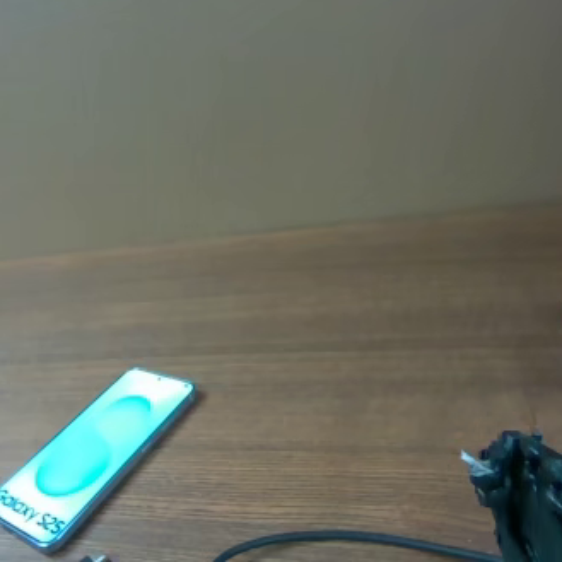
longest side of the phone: 0.141 m.
